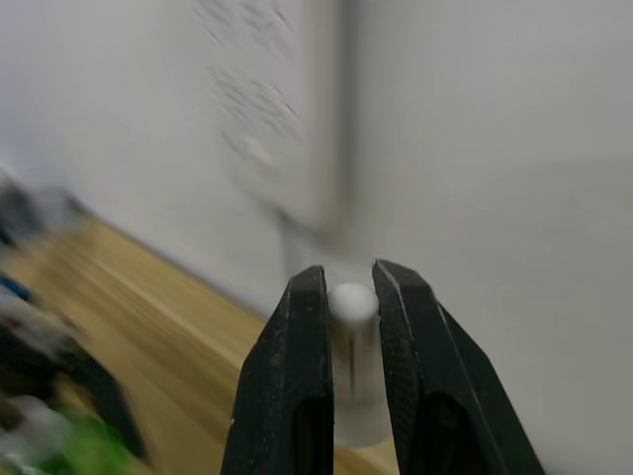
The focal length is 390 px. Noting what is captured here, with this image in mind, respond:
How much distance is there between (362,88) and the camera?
18.7cm

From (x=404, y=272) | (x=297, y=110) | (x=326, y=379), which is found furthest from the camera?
(x=297, y=110)

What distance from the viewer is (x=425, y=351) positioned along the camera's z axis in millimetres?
65

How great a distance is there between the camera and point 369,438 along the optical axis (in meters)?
0.10

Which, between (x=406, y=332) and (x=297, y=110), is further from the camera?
(x=297, y=110)

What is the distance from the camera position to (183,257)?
0.50 m

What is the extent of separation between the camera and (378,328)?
9.1 centimetres

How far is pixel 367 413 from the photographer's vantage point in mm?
100

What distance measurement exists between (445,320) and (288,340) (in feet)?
0.10

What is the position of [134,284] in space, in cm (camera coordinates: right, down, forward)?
(-23.0, 5.7, 48.2)

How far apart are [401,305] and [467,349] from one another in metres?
0.01

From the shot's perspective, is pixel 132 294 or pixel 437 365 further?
pixel 132 294

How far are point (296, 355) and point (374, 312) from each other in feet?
0.10

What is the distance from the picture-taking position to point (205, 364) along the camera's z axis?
38.0cm

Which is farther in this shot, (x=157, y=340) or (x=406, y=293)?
(x=157, y=340)

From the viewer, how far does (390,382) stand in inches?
3.08

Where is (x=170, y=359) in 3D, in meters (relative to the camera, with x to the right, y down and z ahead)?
(-0.148, 0.123, 0.390)

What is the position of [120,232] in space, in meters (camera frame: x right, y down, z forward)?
(-0.300, -0.010, 0.584)

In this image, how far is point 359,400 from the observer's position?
98 millimetres

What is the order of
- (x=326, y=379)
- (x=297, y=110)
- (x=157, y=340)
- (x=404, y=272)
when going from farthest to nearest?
(x=157, y=340) → (x=297, y=110) → (x=404, y=272) → (x=326, y=379)

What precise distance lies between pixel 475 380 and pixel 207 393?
341 millimetres

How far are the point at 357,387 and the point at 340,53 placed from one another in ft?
0.45
